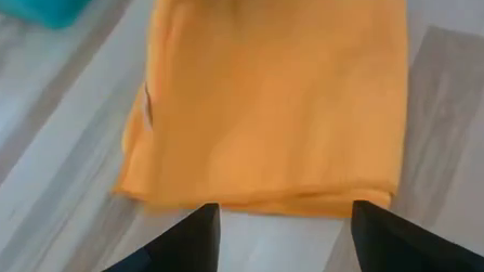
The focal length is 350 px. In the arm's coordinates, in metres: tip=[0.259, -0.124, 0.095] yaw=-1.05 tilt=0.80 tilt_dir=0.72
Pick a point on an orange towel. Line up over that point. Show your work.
Orange towel: at (265, 134)
Going straight down, the gripper lands at: (306, 264)
Error right in the picture: about -0.020 m
Error up in the picture: about 0.082 m
Picture right, in the arm's axes = (cos(yaw), sin(yaw)) = (cos(-1.05), sin(-1.05)) = (0.498, -0.867)
Picture up, in the arm's axes = (-sin(yaw), cos(yaw)) = (0.867, 0.498)
Move = error right * picture right + error up * picture up = -0.020 * (0.498, -0.867) + 0.082 * (0.867, 0.498) = (0.061, 0.058) m
New position = tip + move = (0.259, -0.124) + (0.061, 0.058) = (0.320, -0.066) m
Length of the move = sqrt(0.061^2 + 0.058^2) = 0.084 m
Lined up to begin with (within 0.02 m)? 0.084 >= 0.02, so no
